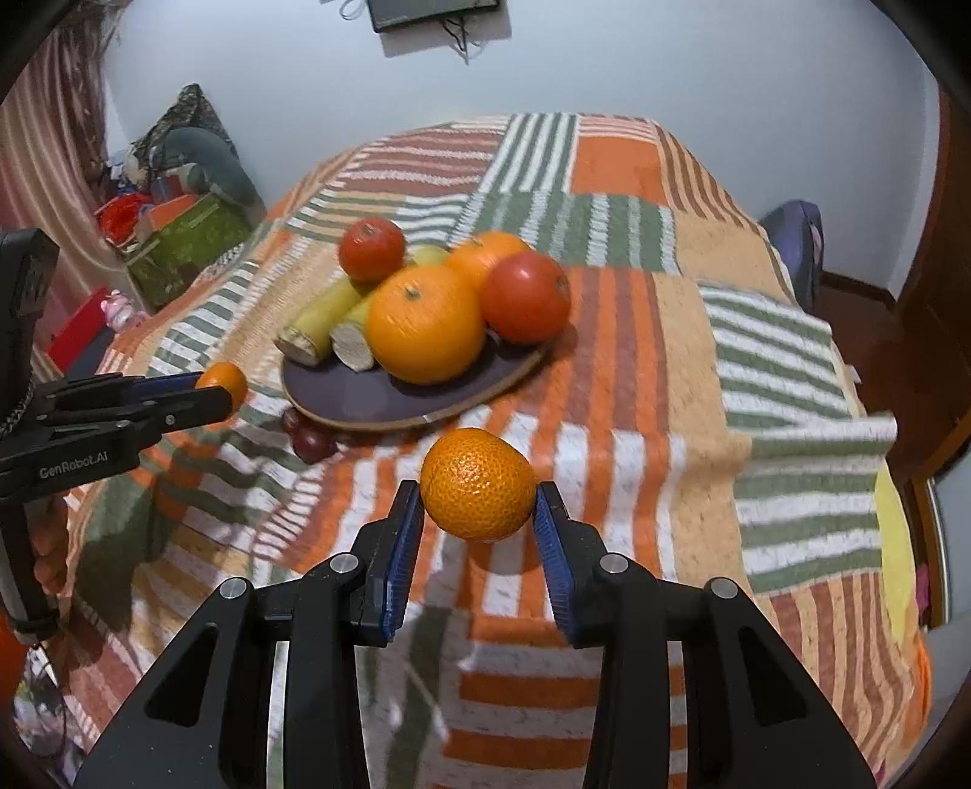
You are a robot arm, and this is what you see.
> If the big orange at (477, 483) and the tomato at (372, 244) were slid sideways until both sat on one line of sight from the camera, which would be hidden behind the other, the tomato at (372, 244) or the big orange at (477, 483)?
the tomato
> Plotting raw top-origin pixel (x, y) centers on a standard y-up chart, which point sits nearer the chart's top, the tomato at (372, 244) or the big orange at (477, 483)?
the big orange
